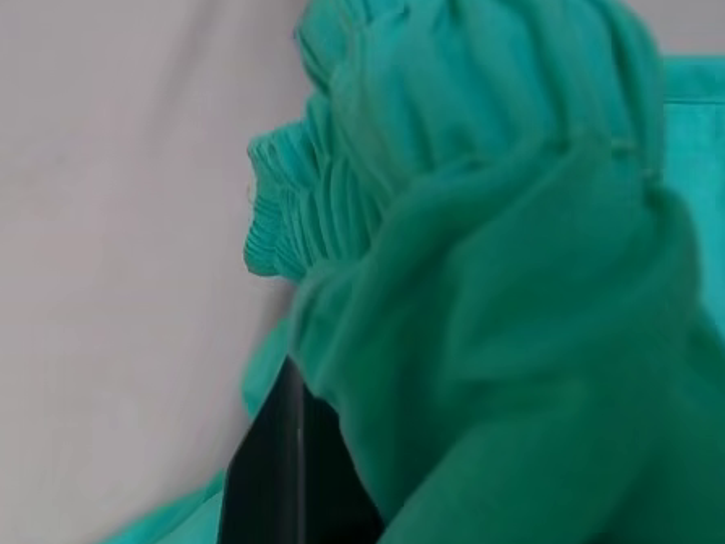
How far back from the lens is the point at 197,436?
The range from the camera to the point at 197,436 is 22.9 cm.

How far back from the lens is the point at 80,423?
The point at 80,423 has a depth from the camera of 23.5 cm.

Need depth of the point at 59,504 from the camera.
The estimated depth of the point at 59,504 from the camera is 22.3 cm.

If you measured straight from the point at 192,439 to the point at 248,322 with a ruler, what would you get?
The point at 192,439 and the point at 248,322 are 4.9 cm apart.

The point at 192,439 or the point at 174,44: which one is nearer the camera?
Of the two, the point at 192,439 and the point at 174,44, the one nearest the camera is the point at 192,439.

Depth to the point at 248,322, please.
From where the picture was taken, the point at 248,322 is about 24.6 cm away.

